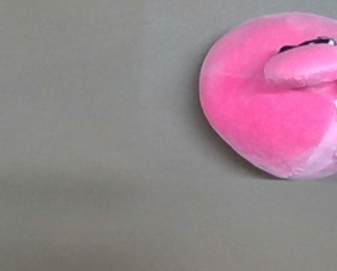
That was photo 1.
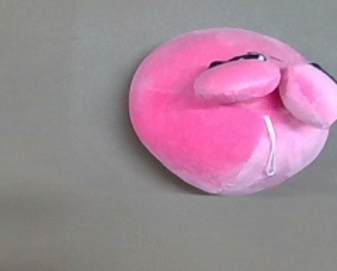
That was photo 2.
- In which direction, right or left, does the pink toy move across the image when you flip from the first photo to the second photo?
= left
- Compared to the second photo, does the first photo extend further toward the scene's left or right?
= left
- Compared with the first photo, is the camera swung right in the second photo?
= yes
